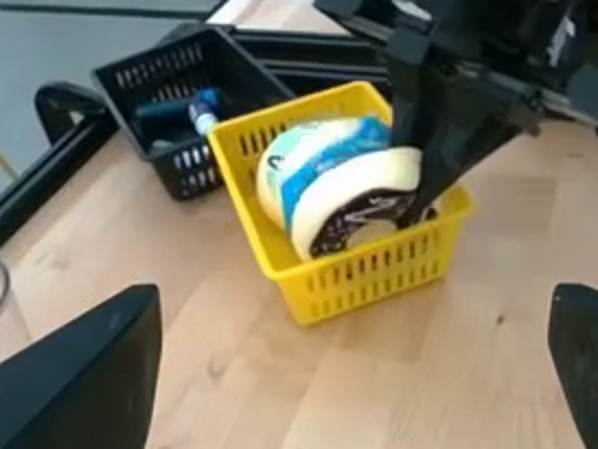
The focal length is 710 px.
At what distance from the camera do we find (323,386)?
1.195 feet

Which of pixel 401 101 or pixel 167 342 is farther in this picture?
pixel 167 342

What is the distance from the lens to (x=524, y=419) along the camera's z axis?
13.11 inches

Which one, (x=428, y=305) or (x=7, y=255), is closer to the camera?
(x=428, y=305)

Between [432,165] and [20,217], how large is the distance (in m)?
0.31

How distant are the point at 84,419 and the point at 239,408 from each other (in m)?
0.29

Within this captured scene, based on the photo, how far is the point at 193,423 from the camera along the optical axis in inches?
14.20

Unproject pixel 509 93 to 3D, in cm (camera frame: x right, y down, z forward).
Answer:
(9.2, -5.8, 30.8)

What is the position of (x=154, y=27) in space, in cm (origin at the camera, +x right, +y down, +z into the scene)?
(-58.9, -80.4, 284.0)

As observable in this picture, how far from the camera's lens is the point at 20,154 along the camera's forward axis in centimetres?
226.1

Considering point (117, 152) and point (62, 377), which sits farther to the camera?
point (117, 152)

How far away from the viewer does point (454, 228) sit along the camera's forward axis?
36.8 cm

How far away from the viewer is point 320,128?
1.267 feet

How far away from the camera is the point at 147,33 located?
2.81m

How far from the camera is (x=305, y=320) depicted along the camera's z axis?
38.6 centimetres

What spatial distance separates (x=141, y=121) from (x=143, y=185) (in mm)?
69

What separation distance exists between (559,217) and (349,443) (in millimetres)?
193

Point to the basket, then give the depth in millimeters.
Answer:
(349,277), 369 millimeters
